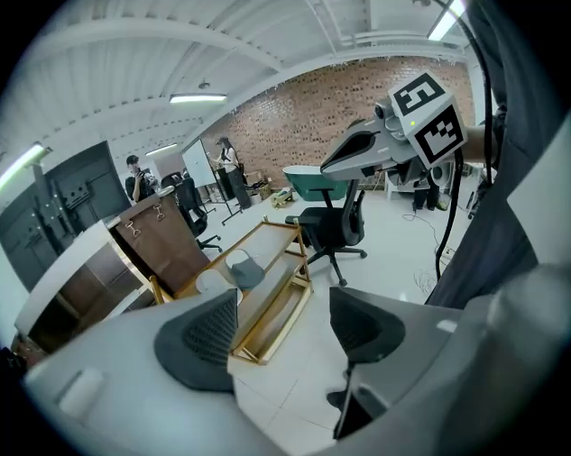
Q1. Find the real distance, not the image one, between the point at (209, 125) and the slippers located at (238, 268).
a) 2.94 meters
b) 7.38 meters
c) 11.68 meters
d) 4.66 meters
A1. d

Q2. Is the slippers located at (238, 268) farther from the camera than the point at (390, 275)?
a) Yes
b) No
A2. b

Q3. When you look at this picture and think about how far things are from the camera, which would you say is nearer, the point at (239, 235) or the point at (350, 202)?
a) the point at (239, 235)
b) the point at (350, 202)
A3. b

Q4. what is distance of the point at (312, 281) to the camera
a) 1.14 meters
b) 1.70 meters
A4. a

